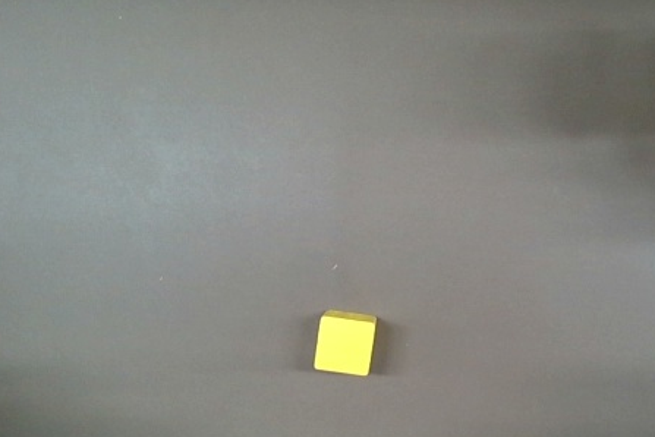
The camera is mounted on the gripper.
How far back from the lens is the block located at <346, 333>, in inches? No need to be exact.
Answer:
20 inches
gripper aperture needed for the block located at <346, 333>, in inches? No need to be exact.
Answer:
2 inches
